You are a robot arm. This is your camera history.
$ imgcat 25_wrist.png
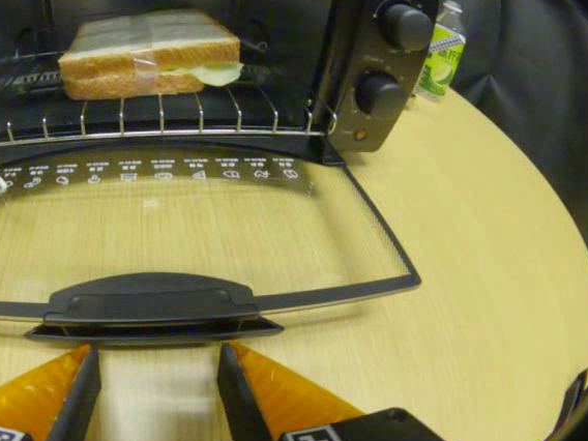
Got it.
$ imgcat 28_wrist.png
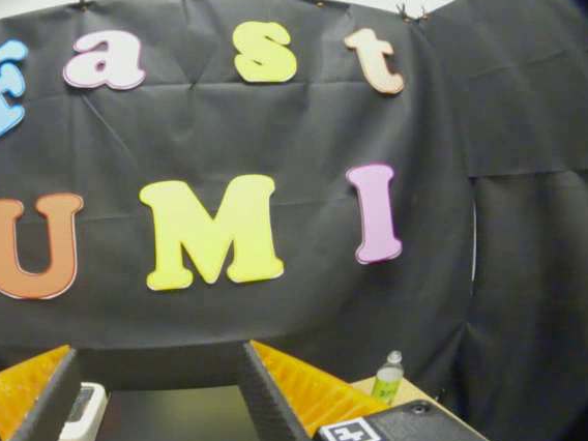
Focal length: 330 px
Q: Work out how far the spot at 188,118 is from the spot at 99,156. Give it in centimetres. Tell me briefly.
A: I'd say 27 cm.
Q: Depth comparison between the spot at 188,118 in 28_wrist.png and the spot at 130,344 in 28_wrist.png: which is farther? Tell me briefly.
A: The spot at 188,118 in 28_wrist.png is deeper.
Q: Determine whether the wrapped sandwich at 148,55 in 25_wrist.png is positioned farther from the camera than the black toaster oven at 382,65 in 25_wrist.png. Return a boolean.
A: false
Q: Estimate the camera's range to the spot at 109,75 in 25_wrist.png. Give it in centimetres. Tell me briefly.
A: Somewhere near 16 cm.
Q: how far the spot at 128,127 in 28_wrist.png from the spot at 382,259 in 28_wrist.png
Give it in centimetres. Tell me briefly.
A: Somewhere around 86 cm.
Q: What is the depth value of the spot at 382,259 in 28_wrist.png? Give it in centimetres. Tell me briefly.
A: It's 102 cm away.
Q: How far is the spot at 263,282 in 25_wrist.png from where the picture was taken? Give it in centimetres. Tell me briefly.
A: Estimated at 18 cm.
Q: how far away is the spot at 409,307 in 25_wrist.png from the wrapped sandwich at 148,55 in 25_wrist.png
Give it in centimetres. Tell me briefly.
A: It comes to 24 cm.
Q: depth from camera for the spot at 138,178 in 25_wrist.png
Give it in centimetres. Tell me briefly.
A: Estimated at 21 cm.
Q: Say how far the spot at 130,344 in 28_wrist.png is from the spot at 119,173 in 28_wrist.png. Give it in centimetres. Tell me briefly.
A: approx 52 cm
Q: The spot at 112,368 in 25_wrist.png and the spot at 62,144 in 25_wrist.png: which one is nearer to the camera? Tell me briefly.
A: The spot at 112,368 in 25_wrist.png.
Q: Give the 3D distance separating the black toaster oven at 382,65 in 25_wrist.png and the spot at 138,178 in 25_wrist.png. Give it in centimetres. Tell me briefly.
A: roughly 19 cm
